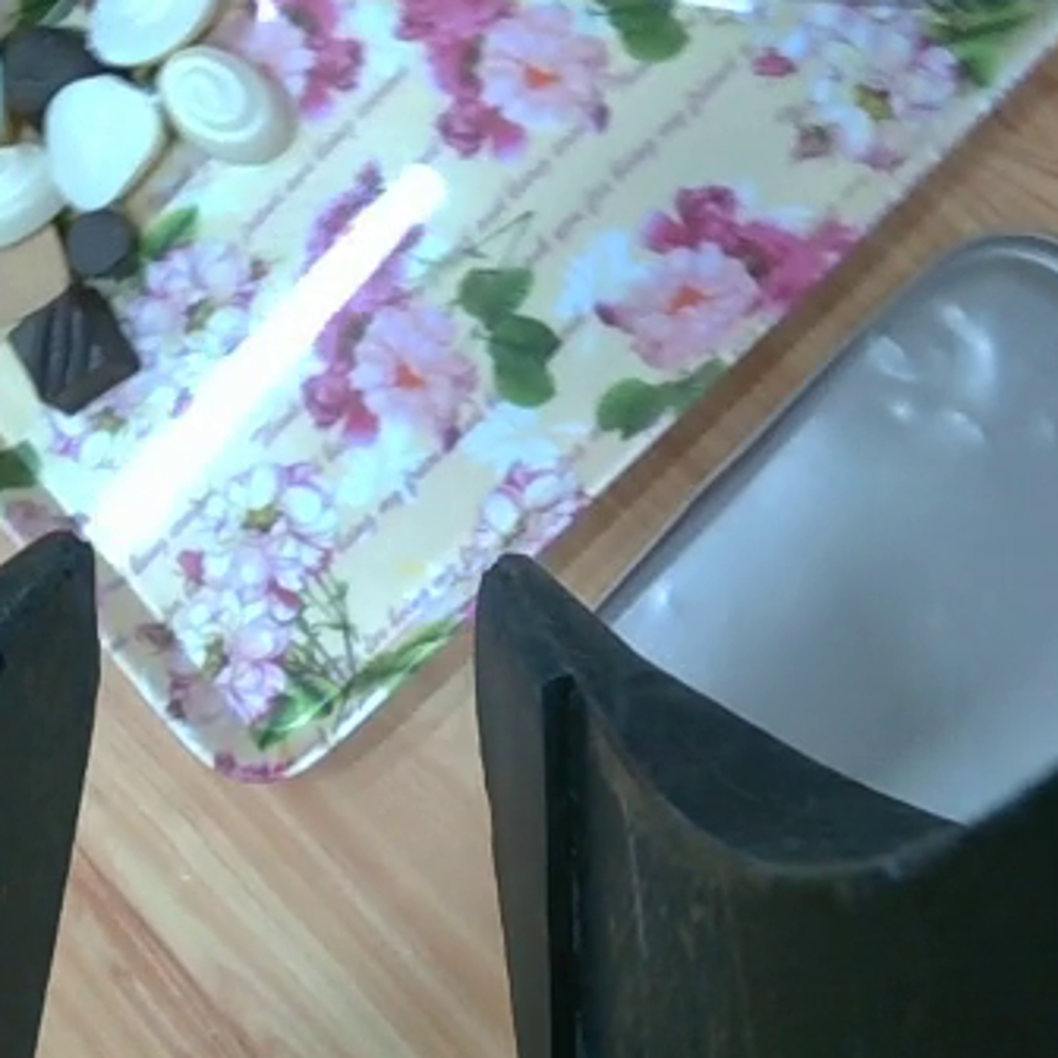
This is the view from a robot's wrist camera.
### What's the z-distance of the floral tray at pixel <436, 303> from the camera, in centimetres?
33.9 cm

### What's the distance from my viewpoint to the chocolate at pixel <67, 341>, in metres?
0.352 m

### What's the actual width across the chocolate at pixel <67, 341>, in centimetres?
2.6 cm

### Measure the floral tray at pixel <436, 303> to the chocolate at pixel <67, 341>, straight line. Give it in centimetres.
9.6 cm

